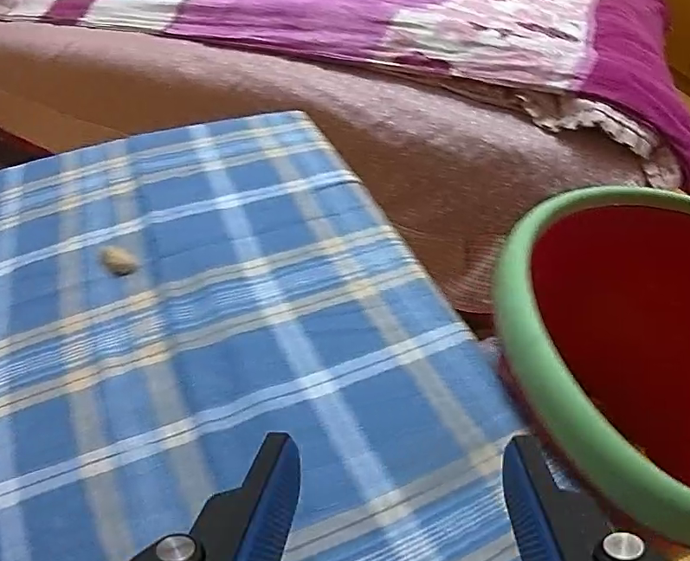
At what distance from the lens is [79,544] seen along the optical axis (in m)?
0.172

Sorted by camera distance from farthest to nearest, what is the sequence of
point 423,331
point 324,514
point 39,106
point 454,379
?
1. point 39,106
2. point 423,331
3. point 454,379
4. point 324,514

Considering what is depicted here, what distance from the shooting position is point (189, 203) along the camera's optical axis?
0.332 m

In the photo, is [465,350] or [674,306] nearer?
[465,350]

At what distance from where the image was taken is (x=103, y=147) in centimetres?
38.3

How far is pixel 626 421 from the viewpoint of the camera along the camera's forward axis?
42.8 cm

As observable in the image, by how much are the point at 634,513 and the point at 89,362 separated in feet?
0.850

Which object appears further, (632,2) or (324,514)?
(632,2)

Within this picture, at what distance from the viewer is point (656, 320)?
37.4 cm

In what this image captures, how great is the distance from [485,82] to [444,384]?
0.551m

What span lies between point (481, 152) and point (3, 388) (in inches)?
23.32

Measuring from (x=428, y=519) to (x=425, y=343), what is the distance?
92 millimetres

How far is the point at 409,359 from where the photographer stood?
251 mm

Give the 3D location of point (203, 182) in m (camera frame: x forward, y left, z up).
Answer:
(0.351, 0.097, 0.067)

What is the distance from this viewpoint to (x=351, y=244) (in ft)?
1.022

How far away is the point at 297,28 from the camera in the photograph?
785 millimetres

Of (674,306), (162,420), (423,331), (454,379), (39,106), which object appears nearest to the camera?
(162,420)

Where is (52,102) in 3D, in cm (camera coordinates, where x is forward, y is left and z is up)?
(100.2, 65.3, 39.4)

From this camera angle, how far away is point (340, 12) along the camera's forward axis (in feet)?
2.503

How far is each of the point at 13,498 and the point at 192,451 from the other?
0.086 meters

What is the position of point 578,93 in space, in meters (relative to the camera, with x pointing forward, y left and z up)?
(0.609, -0.294, 0.247)

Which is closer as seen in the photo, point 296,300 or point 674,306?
point 296,300

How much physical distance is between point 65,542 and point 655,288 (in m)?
0.411
